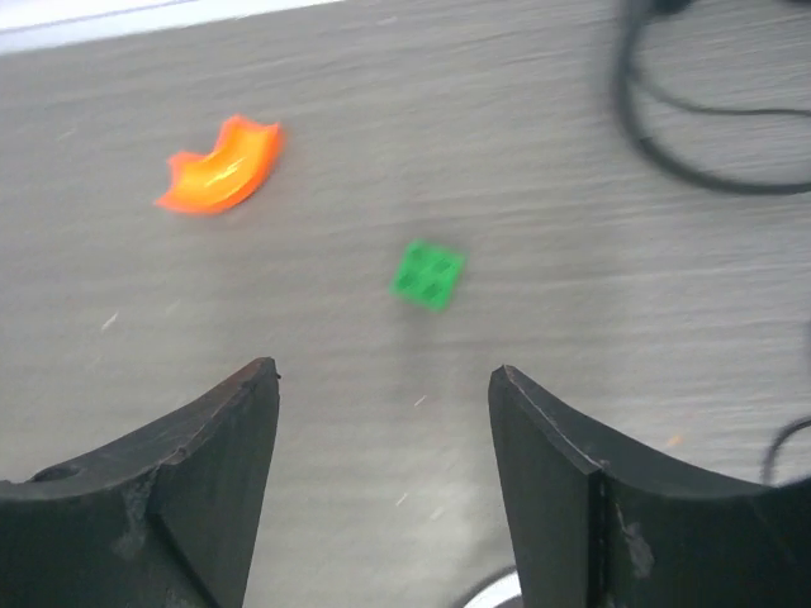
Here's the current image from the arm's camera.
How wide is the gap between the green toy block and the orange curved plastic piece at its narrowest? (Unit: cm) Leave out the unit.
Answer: 10.4
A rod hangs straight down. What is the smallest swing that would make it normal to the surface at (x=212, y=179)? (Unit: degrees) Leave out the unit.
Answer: 8
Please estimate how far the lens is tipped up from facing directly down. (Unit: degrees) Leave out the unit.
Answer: 13
